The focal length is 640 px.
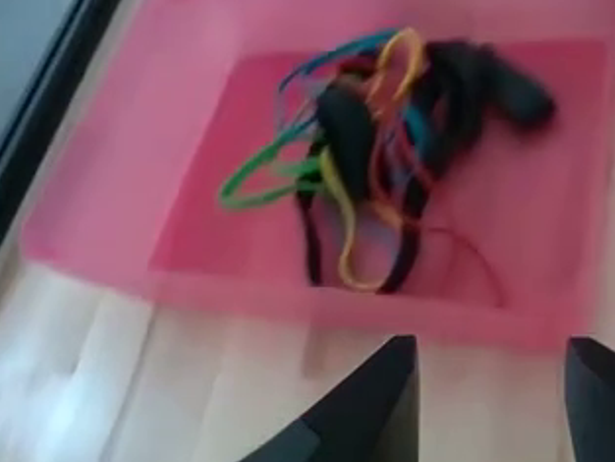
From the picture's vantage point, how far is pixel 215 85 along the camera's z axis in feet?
1.339

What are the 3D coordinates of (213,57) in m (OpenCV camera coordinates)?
(-0.055, -0.104, 0.407)

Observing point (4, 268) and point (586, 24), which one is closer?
point (586, 24)

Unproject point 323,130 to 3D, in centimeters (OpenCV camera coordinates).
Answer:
(0.9, -4.8, 31.0)

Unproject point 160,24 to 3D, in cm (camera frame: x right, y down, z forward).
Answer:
(-7.8, -11.3, 37.5)

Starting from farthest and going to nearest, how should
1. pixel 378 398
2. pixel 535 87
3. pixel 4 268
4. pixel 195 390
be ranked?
pixel 4 268, pixel 195 390, pixel 535 87, pixel 378 398

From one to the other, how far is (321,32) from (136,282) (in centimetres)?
18.1

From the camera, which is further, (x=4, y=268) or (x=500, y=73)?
(x=4, y=268)

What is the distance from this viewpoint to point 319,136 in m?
0.328

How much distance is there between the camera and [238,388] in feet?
0.996

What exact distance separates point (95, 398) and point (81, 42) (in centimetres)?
26.1

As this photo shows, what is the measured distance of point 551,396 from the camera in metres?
0.233

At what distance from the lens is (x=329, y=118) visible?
0.989ft

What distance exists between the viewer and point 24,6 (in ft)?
8.111

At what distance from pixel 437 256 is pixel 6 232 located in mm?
281

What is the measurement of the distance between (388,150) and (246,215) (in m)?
0.094

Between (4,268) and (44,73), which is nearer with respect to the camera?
(4,268)

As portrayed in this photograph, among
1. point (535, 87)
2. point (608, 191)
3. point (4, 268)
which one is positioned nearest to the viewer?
point (608, 191)

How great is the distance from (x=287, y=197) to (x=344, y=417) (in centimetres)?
27.1

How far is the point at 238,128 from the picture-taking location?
38.6 cm

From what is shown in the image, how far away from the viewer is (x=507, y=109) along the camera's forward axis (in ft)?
0.946

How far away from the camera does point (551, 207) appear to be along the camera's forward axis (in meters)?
0.269

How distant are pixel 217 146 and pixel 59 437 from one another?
173mm
